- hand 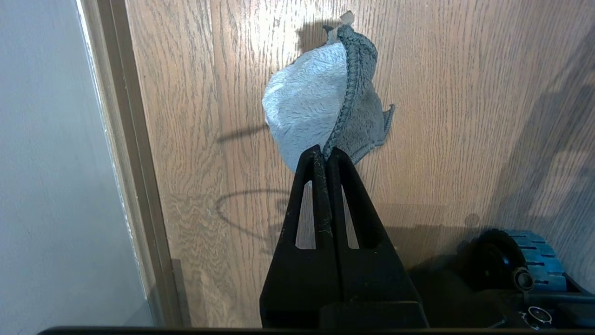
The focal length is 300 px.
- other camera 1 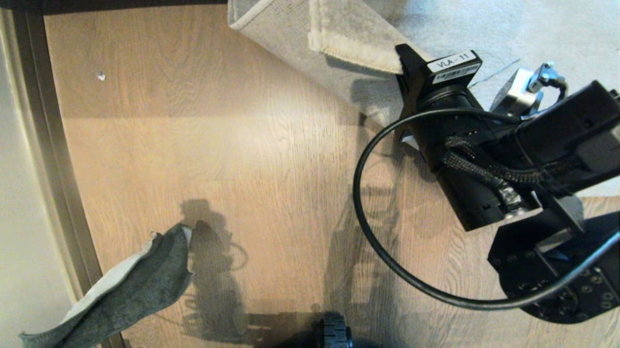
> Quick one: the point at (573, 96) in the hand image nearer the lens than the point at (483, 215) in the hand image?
Yes
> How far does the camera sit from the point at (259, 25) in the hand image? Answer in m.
0.430
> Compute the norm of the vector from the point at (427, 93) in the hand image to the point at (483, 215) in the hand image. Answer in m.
0.255
